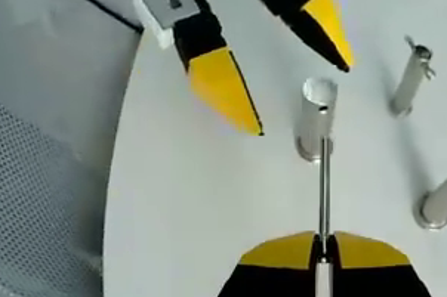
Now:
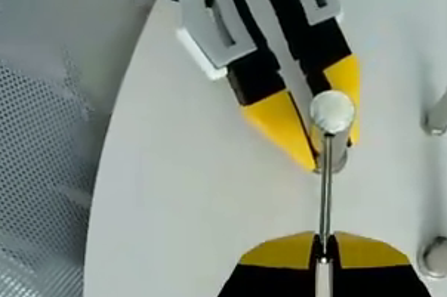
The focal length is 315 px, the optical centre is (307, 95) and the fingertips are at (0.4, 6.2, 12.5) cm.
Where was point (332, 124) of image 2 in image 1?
[323, 102]
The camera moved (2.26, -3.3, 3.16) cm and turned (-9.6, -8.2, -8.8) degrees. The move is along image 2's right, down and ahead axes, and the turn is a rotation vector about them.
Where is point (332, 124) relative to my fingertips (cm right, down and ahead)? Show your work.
Match in image 1: (323, 102)
Lens distortion: small
With the camera's turn undone = (323, 102) rotated by (9.6, 8.2, 8.8) degrees = (372, 55)
Disparity in y = 55 - 124 = -69 px
Pixels from centre = 55 - 95 = -40 px
Depth = (focal length · move down - pixels from centre · move ahead) / disparity = (315 · (-3.3) - (-40) · 3.16) / (-69) = (-1039.5 - (-126.4)) / (-69) = -913.1 / (-69) = 13.2 cm
Right of the camera = (x - centre x) · depth / focal length = (332 - 307) · 13.2 / 315 = 1.0 cm
Down from the camera = (y - centre y) · depth / focal length = (124 - 95) · 13.2 / 315 = 1.2 cm
Offset = (right, down, depth) - fingertips = (1.0, 1.2, 13.2) - (0.4, 6.2, 12.5) = (0.6, -5.0, 0.7) cm
Between the fingers? no
